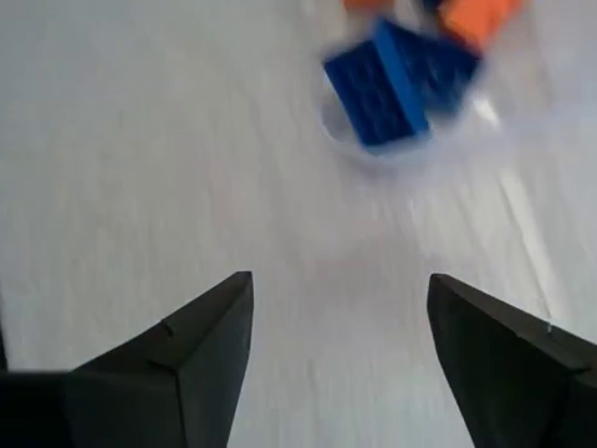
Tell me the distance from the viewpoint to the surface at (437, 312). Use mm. I'd estimate 104 millimetres.
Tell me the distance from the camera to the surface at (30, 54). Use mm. Looks like 314 millimetres.
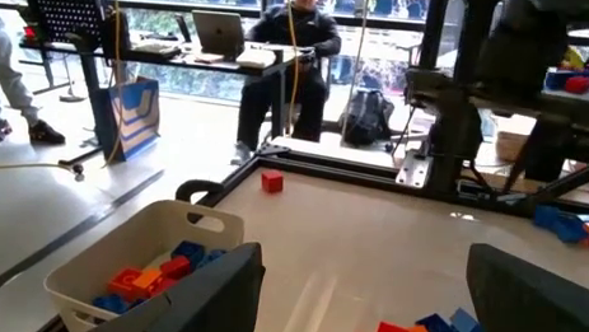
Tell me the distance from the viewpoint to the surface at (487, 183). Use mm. I'd estimate 759 millimetres.
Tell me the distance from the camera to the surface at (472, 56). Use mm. Looks like 656 millimetres.
